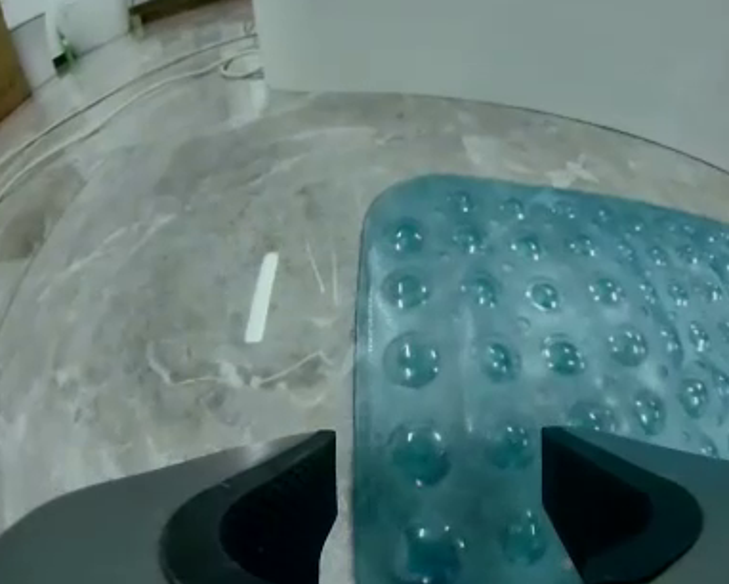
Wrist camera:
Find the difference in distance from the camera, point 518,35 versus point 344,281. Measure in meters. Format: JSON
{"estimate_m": 0.059}
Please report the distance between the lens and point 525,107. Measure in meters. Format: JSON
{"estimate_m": 0.314}
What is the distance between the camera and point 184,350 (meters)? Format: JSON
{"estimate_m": 0.159}
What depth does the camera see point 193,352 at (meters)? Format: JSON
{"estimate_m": 0.158}
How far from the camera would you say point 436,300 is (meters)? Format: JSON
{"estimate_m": 0.162}
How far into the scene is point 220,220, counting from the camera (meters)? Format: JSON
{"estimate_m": 0.209}
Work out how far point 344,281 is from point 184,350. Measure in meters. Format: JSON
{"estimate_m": 0.102}
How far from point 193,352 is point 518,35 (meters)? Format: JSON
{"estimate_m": 0.432}
